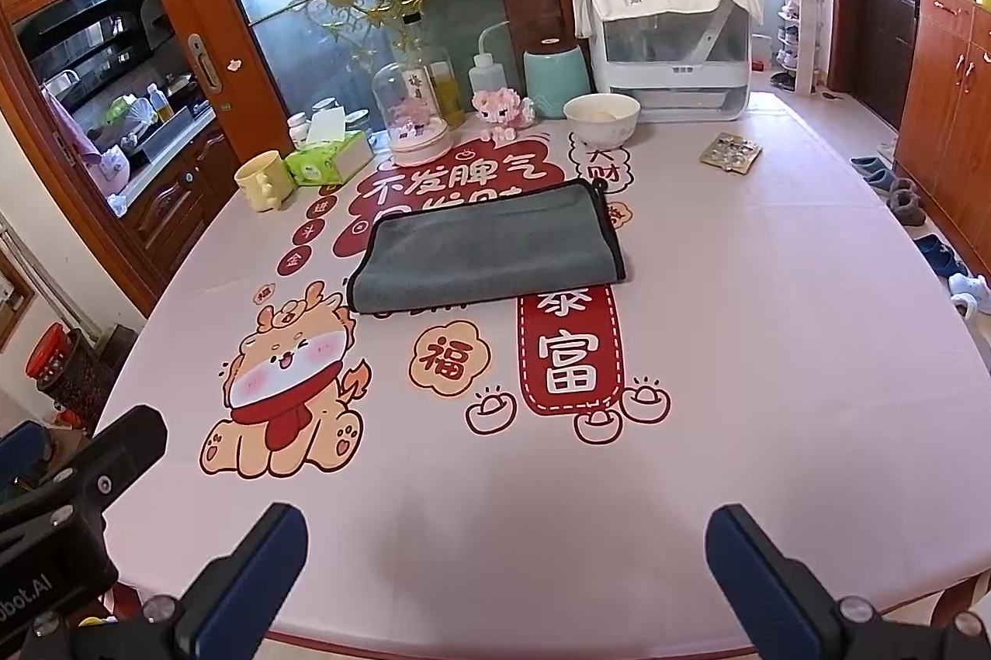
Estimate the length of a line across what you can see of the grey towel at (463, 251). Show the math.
Physical size ≈ 30.1 cm
Edge pixels: (357, 269), (613, 228)
Apparent size = sqrt((613 - 357)^2 + (269 - 228)^2) = 259 px
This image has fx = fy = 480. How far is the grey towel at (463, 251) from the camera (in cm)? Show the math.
Depth = focal length * physical size / apparent size = 480 * 30.1 / 259 = 55.8 cm
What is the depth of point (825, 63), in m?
2.151
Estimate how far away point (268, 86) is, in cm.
77.8
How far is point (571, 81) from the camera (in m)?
0.689
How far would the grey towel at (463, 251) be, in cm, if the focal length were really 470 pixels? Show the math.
Depth = focal length * physical size / apparent size = 470 * 30.1 / 259 = 54.6 cm
